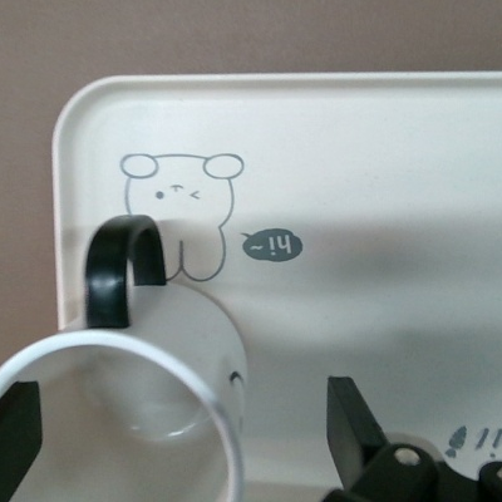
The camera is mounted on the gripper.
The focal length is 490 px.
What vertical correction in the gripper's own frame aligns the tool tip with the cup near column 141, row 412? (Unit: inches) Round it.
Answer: You'd move 2 inches down.
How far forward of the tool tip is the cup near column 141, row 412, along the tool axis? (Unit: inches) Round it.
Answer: I'd say 3 inches.
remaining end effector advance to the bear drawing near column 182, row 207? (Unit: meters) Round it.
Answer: Roughly 0.08 meters.
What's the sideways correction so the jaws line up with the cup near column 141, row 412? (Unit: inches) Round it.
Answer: Best guess: 1 inch to the left.
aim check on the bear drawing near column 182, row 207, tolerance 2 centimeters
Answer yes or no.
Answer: No.
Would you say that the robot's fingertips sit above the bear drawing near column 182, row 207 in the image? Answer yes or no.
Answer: No.
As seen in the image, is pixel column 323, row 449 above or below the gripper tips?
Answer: Pixel column 323, row 449 appears below the gripper tips in the image.
